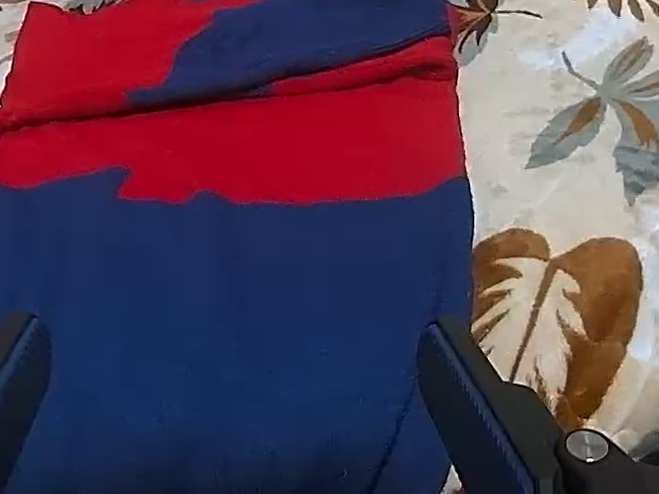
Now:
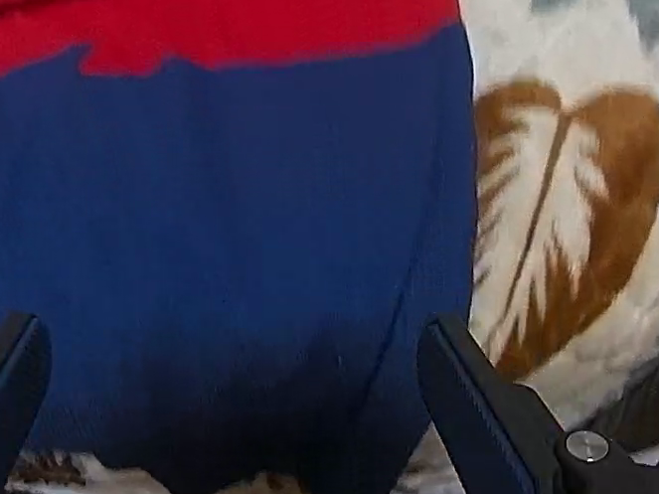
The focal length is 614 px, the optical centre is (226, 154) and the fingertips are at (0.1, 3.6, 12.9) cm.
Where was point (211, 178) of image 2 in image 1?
[234, 306]
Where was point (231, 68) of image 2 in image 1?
[256, 204]
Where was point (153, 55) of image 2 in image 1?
[183, 185]
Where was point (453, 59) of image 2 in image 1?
[456, 208]
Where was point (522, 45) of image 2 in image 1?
[519, 197]
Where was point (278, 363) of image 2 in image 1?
[287, 473]
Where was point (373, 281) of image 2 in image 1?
[375, 406]
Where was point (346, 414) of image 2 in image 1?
out of view
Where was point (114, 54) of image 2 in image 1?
[147, 179]
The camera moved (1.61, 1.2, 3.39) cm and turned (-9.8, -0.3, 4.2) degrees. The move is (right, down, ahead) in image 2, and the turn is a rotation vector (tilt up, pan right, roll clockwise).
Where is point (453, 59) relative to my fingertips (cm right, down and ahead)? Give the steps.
In image 1: (456, 208)
Lens distortion: too large to triangulate
Depth by eye ≈ 25.0 cm
Right of the camera ≈ 9.8 cm
Down from the camera ≈ -4.1 cm
From the fingertips = (right, down, depth) - fingertips = (9.8, -4.1, 25.0) - (0.1, 3.6, 12.9) = (9.7, -7.7, 12.1) cm
Is that point where the fingertips would close? no
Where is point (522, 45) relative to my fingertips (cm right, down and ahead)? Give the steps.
In image 1: (519, 197)
Lens distortion: too large to triangulate
Depth by eye ≈ 25.6 cm
Right of the camera ≈ 13.6 cm
Down from the camera ≈ -5.0 cm
From the fingertips = (right, down, depth) - fingertips = (13.6, -5.0, 25.6) - (0.1, 3.6, 12.9) = (13.5, -8.6, 12.7) cm
Is that point where the fingertips would close? no
